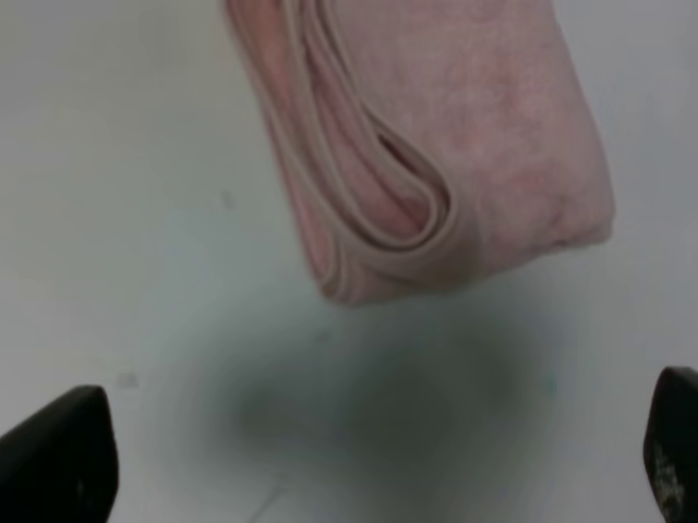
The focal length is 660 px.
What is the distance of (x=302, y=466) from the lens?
11.40 inches

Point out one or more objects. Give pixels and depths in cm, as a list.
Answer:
- towel (436,131): 32.0 cm

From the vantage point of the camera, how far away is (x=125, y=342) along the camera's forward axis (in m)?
0.261

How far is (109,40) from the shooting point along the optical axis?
0.284 meters

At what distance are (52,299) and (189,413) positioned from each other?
0.068m

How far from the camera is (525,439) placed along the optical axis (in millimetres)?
348

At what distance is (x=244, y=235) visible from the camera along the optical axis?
0.962ft

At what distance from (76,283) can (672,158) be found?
37.2 centimetres

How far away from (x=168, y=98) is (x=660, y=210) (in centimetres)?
30.9

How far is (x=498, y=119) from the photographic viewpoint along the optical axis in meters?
0.329

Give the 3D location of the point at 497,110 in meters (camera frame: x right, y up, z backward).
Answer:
(0.071, 0.078, -0.330)

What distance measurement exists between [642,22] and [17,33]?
1.251 feet

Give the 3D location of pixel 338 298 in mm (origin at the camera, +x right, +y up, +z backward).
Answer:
(-7, -15, -304)

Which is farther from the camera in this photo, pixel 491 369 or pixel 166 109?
pixel 491 369

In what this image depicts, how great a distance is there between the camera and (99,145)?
0.896ft

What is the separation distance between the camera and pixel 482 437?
0.337 metres

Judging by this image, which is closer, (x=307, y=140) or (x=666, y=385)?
(x=666, y=385)
